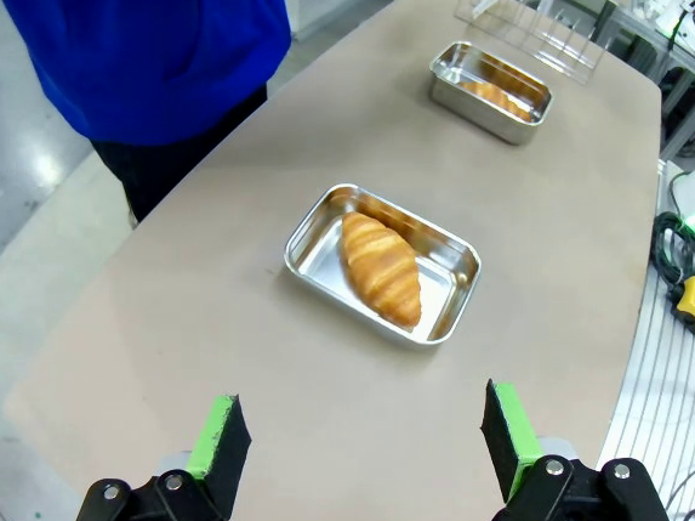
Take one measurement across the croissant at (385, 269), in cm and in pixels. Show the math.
Real size: about 7.3 cm
Opposite edges: (347, 273), (416, 266)
Size in the image = sqrt((416 - 347)^2 + (273 - 266)^2) = 69 px
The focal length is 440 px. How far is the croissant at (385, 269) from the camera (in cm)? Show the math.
Depth = focal length * real size / size in the image = 440 * 7.3 / 69 = 46.6 cm
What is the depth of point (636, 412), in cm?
58.7
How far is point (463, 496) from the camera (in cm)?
39.1
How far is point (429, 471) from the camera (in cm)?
40.0
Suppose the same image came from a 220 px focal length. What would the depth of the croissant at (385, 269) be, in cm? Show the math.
Depth = focal length * real size / size in the image = 220 * 7.3 / 69 = 23.3 cm
